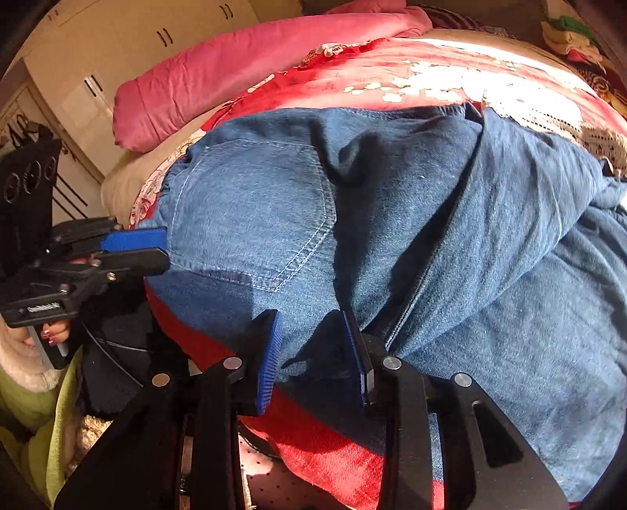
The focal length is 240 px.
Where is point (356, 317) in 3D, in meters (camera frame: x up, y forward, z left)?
(-0.028, 0.109, -0.021)

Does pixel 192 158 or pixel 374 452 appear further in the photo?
pixel 192 158

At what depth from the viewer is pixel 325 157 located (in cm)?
13.7

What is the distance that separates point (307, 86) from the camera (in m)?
0.311

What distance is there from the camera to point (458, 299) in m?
0.086

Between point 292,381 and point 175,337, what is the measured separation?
0.140 meters

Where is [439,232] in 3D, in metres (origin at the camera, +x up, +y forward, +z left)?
(0.012, 0.095, -0.056)

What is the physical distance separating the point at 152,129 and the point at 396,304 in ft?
2.341

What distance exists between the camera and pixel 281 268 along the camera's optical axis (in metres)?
0.125

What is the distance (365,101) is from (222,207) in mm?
211

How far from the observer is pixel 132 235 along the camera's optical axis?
137 mm

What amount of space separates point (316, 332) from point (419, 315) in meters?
0.050

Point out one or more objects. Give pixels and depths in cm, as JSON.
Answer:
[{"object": "pants", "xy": [431, 219], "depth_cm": 9.8}]

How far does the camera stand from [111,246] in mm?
128

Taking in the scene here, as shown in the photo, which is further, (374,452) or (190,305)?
(190,305)

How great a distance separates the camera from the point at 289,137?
0.495 ft

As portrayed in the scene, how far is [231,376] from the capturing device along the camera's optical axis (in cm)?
6.8
